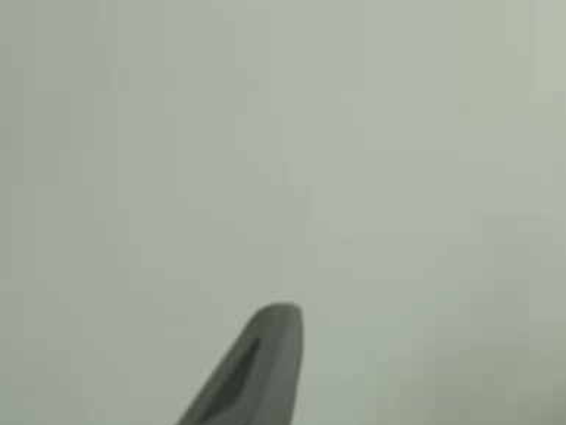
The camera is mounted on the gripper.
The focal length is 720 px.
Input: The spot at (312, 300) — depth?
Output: 28.7in.
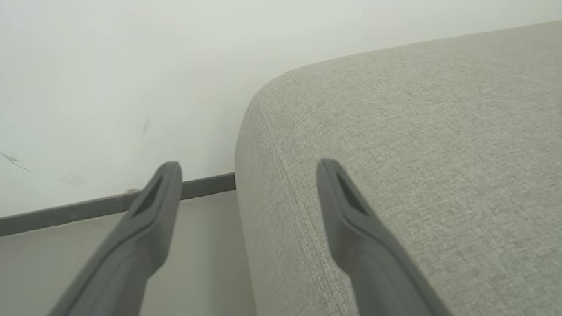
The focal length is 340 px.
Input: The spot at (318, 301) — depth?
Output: 7.4in.
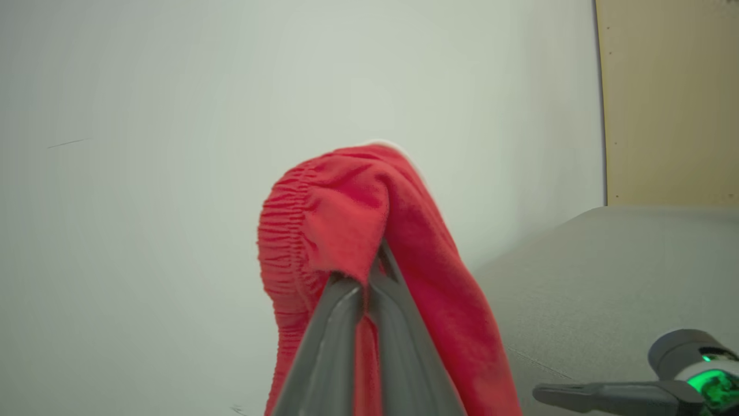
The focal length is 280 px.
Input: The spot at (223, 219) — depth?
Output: 17.5in.
